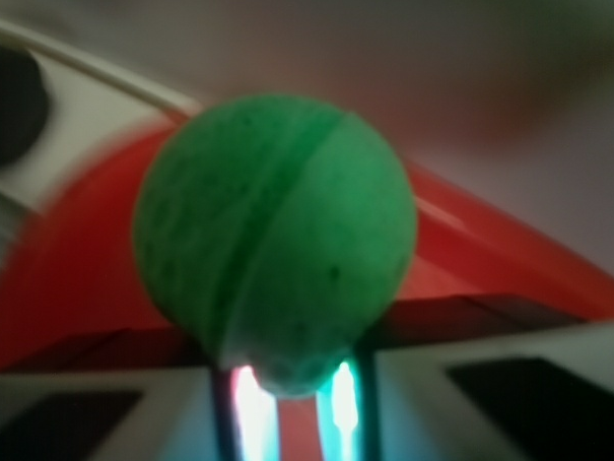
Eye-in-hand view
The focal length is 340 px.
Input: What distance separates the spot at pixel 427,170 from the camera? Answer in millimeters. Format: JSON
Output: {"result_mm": 117}
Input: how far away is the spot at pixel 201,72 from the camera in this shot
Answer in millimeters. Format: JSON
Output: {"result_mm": 112}
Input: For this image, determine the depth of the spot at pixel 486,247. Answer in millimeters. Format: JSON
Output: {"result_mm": 108}
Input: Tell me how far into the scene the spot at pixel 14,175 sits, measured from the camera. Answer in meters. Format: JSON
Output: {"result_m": 0.100}
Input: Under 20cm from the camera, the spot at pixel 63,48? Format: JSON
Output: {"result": true}
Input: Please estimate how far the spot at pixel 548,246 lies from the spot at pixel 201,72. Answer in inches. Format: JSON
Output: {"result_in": 5.3}
